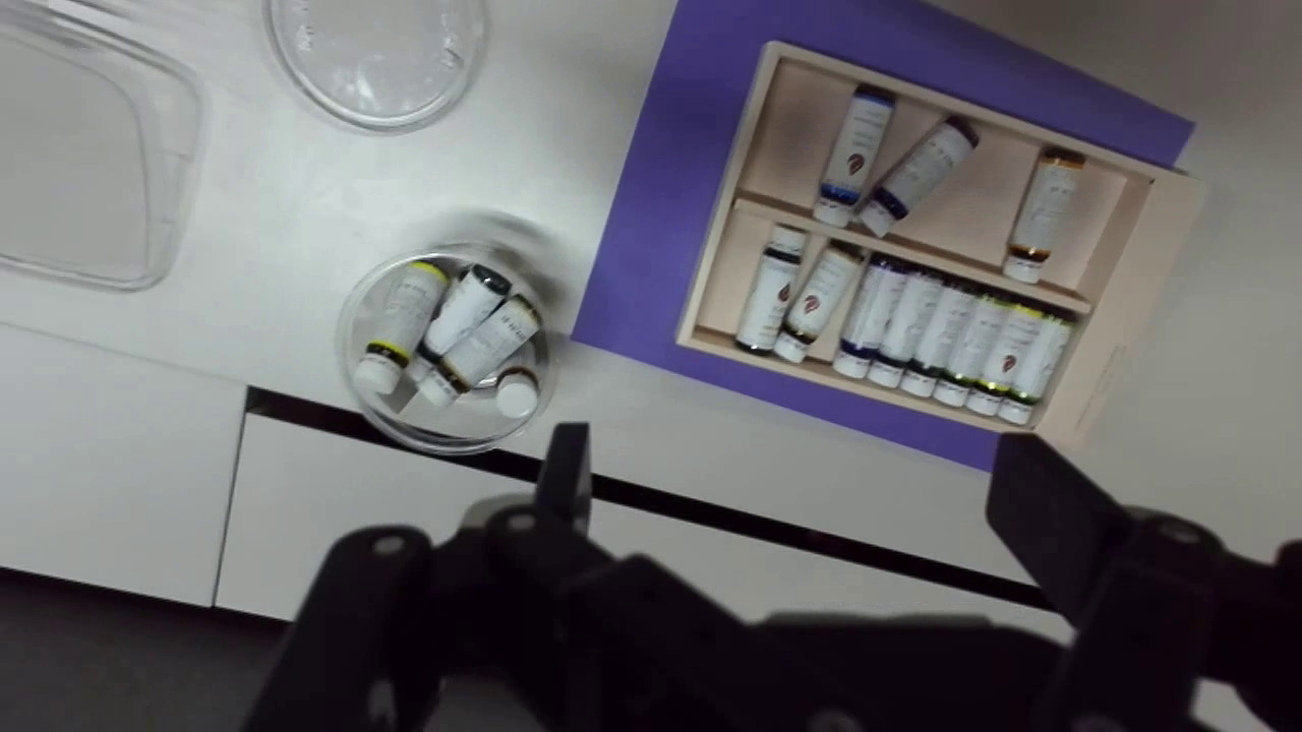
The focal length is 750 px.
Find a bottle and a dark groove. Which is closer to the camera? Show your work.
Bottle: pixel (942, 150), depth ≈ 43.6 cm
Dark groove: pixel (282, 408), depth ≈ 48.4 cm
Depths: 43.6 < 48.4
Closer to the camera: bottle
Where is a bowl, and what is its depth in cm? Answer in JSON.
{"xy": [463, 428], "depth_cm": 45.7}
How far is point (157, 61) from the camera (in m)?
0.408
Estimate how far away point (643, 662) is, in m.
0.083
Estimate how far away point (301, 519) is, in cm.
50.7
